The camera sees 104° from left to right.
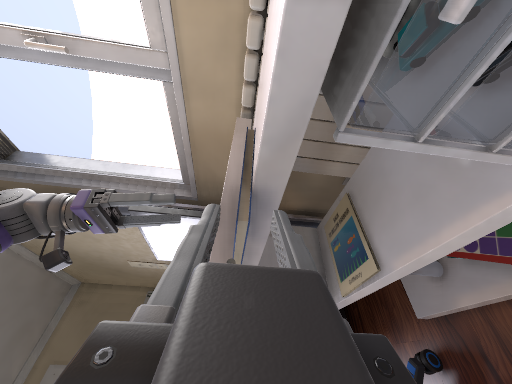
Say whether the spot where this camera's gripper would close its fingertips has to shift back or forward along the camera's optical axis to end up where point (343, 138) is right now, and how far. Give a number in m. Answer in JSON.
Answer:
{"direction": "forward", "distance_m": 0.033}

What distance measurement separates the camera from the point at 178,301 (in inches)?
2.87

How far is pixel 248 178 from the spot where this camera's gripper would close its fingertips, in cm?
10.5

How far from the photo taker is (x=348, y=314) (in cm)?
118.3

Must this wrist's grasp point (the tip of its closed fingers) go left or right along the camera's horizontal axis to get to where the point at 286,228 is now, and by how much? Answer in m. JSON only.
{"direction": "right", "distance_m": 0.029}

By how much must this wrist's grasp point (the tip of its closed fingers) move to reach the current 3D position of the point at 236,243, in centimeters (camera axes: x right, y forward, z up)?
(-1.7, 9.3, -4.6)

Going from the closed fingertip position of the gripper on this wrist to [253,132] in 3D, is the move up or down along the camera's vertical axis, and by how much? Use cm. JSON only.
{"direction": "up", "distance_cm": 12.0}

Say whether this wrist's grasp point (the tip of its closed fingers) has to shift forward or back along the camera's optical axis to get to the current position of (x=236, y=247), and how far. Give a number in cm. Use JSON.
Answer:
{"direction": "forward", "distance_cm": 10.1}

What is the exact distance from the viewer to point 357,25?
180 millimetres

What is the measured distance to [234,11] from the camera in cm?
55.6

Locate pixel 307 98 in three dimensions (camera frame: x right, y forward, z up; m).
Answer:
(0.041, 0.162, 0.075)

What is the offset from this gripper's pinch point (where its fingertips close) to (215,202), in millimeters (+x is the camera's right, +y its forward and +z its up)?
(-233, 1031, -42)

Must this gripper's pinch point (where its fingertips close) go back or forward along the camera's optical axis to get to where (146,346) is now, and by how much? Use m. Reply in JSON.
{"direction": "back", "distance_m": 0.119}

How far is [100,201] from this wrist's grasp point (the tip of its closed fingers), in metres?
0.280

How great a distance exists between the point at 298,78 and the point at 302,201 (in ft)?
3.445

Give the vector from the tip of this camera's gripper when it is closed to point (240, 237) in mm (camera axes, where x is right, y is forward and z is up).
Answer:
(-11, 81, -36)

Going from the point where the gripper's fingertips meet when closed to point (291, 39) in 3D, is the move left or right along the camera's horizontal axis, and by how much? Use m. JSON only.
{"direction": "right", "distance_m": 0.032}

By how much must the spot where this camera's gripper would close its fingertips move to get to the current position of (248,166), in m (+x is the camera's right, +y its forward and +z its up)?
(-0.002, 0.113, 0.056)

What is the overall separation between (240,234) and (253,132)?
0.179 meters
